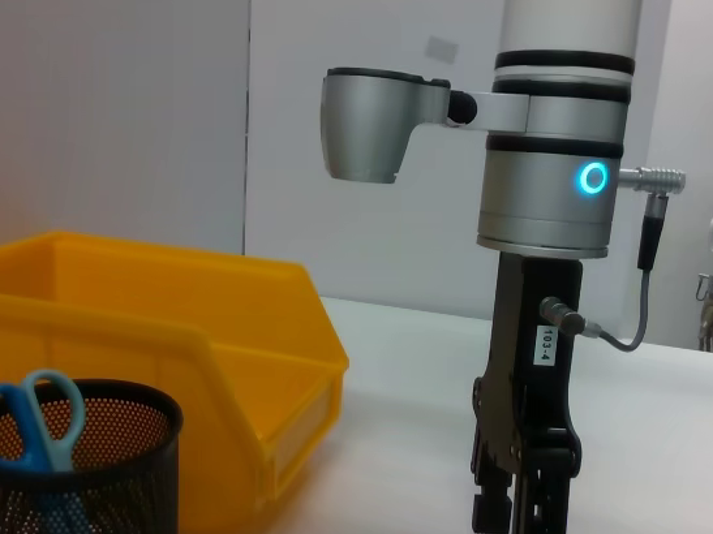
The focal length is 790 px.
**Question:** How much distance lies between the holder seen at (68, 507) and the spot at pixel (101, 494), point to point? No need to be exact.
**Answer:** Approx. 1 cm

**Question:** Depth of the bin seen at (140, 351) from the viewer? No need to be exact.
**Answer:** Approx. 39 cm

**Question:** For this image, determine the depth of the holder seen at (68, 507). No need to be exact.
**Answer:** Approx. 28 cm

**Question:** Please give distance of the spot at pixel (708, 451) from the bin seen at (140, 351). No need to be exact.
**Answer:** Approx. 40 cm

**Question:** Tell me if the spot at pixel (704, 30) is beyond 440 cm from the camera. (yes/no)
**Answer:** No

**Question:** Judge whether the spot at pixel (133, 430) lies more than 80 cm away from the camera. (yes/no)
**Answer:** No

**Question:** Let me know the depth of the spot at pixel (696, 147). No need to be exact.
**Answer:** Approx. 238 cm

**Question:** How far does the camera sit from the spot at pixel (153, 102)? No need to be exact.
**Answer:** Approx. 65 cm

